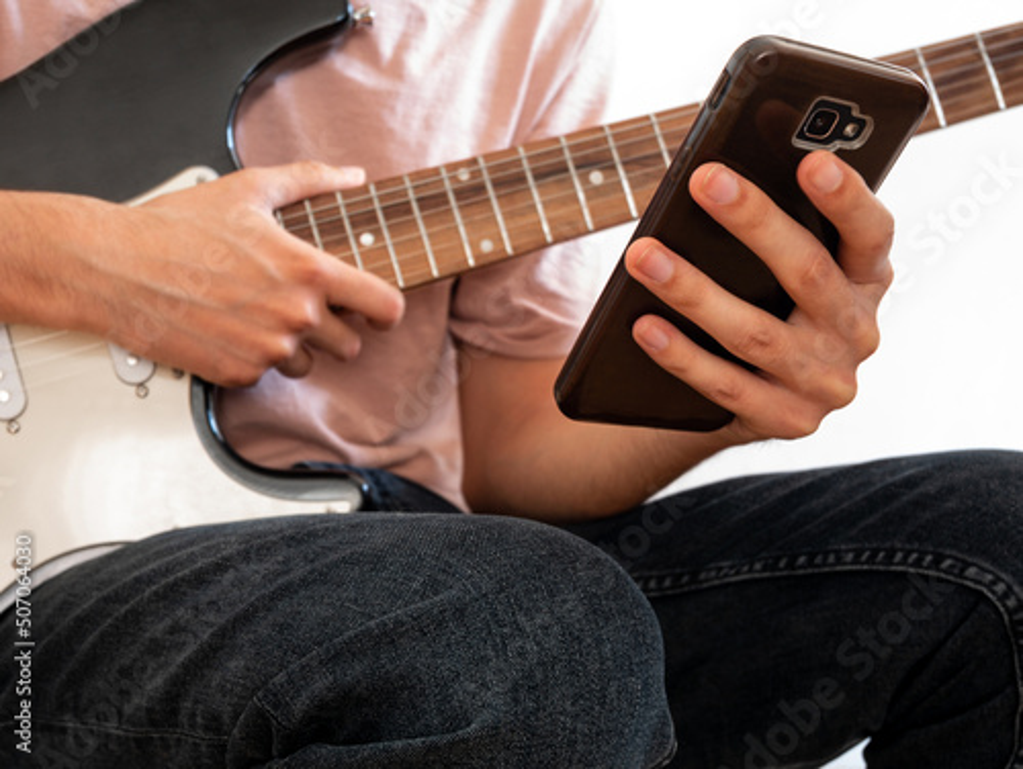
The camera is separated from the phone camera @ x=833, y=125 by 508 millimeters.
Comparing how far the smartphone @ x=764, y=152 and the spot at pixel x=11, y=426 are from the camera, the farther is the spot at pixel x=11, y=426.
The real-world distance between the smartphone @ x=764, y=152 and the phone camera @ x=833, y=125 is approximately 23 millimeters.
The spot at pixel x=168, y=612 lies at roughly 499 millimeters from the camera.
